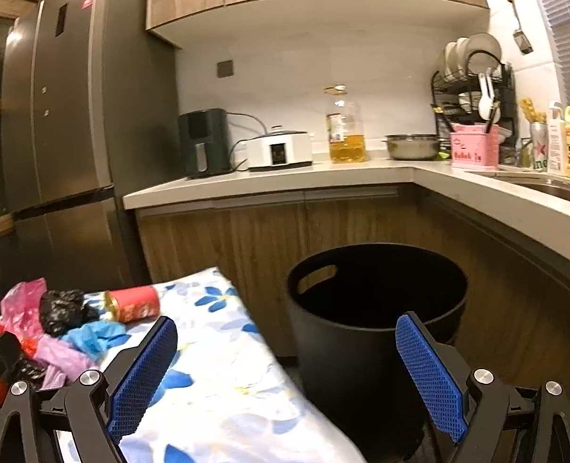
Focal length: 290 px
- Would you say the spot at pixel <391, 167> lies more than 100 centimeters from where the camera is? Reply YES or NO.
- NO
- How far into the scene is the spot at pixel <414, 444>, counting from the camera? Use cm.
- 32.1 centimeters
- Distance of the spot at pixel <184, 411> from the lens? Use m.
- 0.226 meters
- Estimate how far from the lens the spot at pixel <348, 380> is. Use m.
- 0.254 meters
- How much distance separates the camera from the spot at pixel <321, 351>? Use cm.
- 26.4 centimeters
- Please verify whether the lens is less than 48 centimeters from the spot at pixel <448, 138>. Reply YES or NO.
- NO
